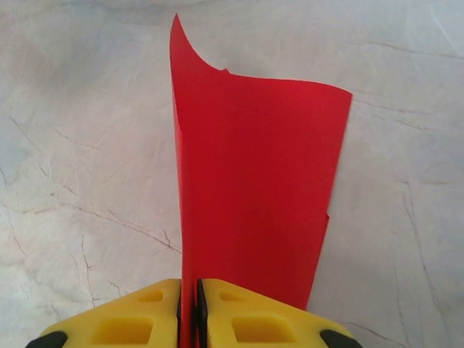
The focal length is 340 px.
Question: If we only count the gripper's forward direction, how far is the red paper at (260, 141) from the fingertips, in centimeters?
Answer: 6.8 centimetres

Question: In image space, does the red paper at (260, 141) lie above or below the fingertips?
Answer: above

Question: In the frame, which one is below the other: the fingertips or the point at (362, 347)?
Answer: the point at (362, 347)

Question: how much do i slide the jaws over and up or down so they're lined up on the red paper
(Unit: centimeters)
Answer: right 3.0 centimetres; up 1.9 centimetres

